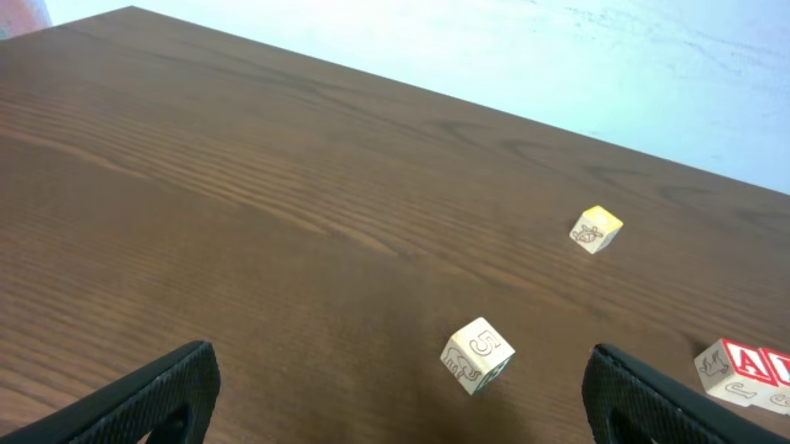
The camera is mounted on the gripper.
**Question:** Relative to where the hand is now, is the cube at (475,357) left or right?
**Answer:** right

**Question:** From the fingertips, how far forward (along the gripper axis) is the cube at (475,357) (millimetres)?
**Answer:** 107 millimetres

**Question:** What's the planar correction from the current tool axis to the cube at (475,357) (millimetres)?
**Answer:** right by 47 millimetres and down by 103 millimetres

